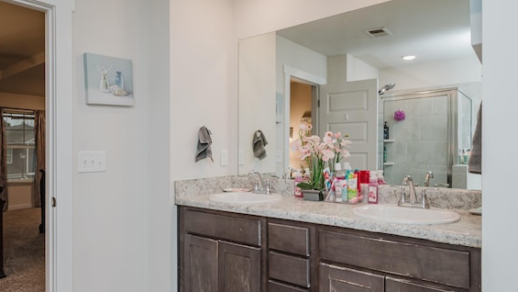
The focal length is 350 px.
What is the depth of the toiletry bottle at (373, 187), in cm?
209.8
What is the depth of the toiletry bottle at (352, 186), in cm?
210.9
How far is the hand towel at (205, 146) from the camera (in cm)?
246.7
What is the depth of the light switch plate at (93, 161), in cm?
217.4
